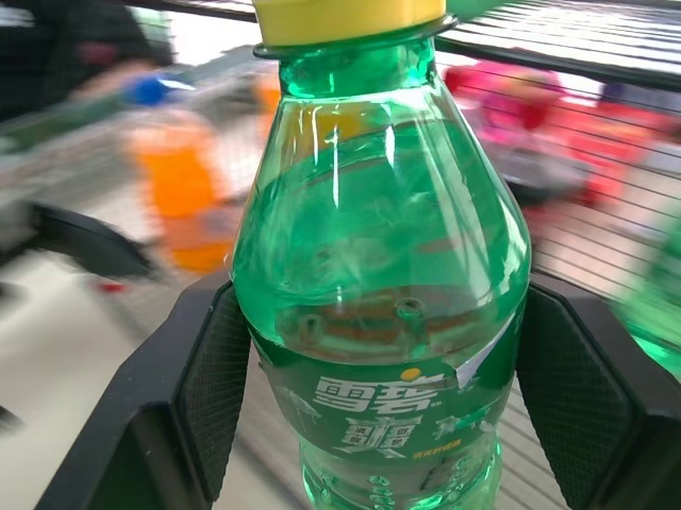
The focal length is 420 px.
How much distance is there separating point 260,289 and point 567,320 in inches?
2.06

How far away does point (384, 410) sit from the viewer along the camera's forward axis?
6.9 cm

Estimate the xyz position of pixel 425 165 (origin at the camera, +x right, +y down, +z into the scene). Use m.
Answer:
(0.014, -0.014, 0.067)

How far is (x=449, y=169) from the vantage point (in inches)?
2.68

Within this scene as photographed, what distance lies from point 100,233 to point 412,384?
0.663ft

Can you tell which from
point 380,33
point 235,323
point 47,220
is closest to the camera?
point 380,33

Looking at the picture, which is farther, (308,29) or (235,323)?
(235,323)

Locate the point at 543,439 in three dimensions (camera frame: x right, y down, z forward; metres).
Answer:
(0.039, 0.035, 0.078)

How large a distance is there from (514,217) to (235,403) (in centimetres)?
6.1

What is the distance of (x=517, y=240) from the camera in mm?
70

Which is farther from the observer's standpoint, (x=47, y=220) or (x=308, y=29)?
(x=47, y=220)

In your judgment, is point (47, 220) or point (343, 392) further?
point (47, 220)

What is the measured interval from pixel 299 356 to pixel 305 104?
4.1 cm

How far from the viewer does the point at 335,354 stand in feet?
0.218

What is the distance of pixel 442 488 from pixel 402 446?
0.076ft

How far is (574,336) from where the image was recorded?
69 mm

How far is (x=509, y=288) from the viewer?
6.8 centimetres

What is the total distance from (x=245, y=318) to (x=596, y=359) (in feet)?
0.193

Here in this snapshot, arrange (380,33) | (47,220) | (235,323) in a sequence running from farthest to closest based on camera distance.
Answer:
1. (47,220)
2. (235,323)
3. (380,33)

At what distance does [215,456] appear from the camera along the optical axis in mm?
69

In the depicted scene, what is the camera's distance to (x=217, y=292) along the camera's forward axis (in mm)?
77

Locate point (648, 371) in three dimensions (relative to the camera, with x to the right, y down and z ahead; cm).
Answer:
(4.5, 1.7, 6.0)

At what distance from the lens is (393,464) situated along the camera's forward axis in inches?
3.07
